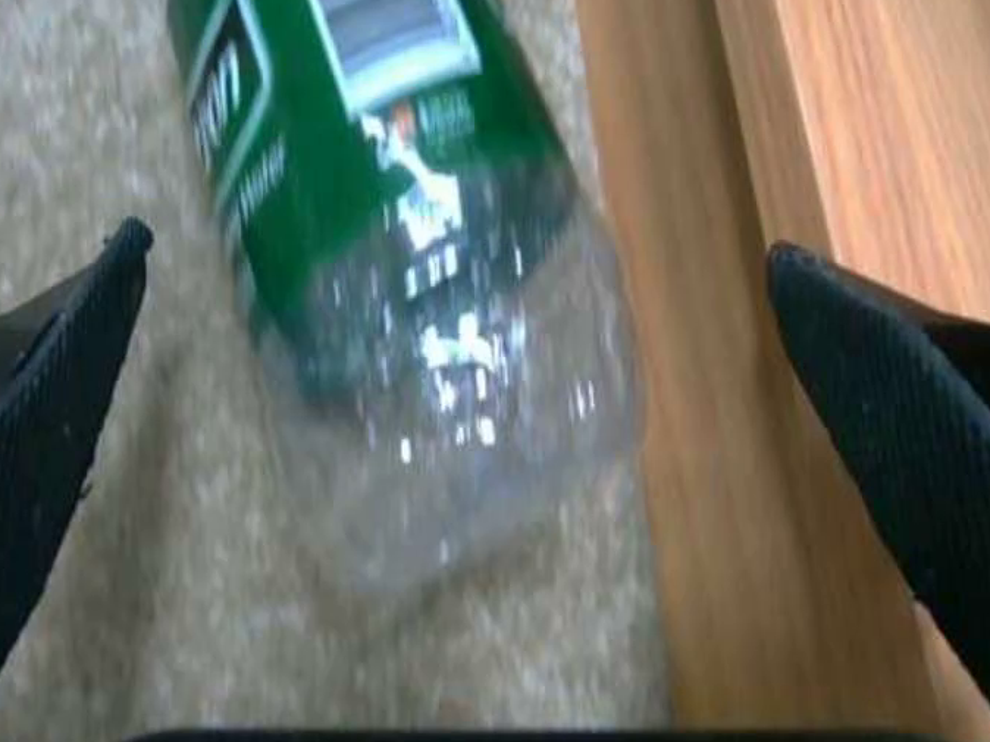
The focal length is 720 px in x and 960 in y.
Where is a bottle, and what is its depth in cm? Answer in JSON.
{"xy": [426, 269], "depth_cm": 9.9}
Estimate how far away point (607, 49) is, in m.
0.193
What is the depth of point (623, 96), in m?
0.185
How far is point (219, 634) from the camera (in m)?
0.133
